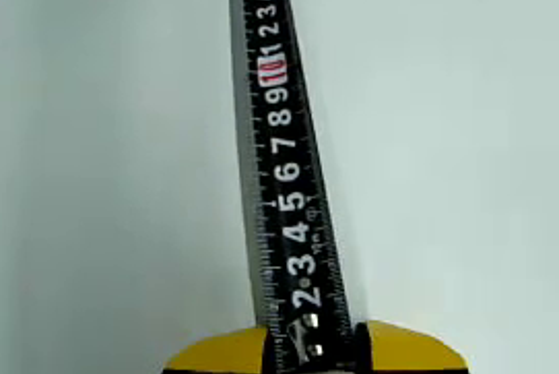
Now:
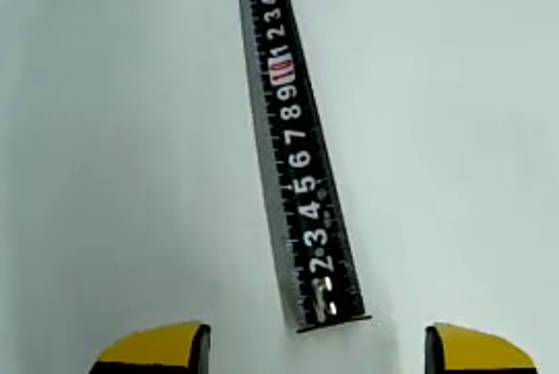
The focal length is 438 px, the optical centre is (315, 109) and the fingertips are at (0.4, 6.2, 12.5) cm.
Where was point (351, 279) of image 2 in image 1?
[342, 317]
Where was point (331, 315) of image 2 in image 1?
[315, 357]
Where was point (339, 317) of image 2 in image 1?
[324, 361]
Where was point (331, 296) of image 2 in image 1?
[316, 336]
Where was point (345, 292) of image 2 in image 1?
[334, 332]
